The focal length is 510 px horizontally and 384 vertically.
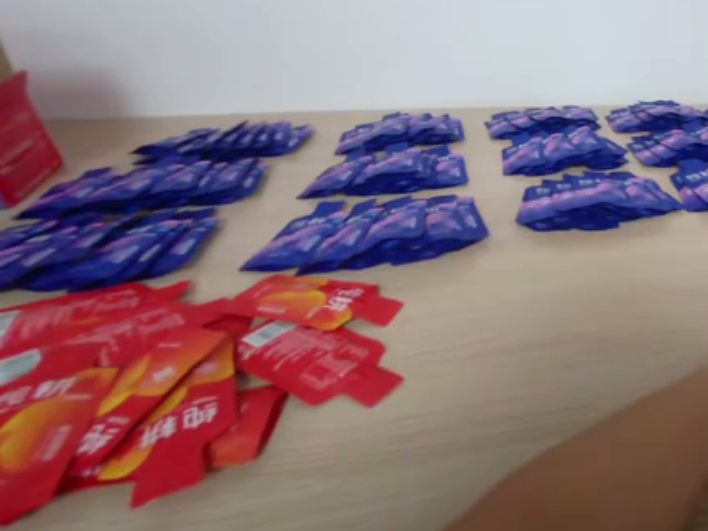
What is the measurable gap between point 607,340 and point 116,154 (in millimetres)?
775

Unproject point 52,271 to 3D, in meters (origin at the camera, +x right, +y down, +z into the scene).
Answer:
(-0.242, -0.009, 0.626)

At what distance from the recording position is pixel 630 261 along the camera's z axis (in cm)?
47.6

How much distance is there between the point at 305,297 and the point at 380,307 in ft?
0.210

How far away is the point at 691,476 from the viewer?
0.263 metres

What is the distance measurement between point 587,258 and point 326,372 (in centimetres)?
24.7

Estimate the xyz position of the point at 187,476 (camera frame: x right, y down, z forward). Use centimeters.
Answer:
(-7.4, 14.3, 40.8)

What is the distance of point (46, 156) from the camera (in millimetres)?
879

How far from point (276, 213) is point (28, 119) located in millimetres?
387

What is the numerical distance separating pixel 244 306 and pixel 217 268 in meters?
0.092

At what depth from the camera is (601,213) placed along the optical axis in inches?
20.44

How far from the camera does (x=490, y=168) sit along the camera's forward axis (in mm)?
697

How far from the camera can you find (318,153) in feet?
2.739

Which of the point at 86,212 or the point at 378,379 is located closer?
the point at 378,379

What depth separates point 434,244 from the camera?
1.745ft

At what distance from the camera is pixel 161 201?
73.4 centimetres

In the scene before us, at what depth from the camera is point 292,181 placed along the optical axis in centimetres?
75.6

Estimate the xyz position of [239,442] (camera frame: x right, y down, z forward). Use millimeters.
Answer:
(-53, 130, 419)

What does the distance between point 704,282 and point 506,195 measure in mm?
276
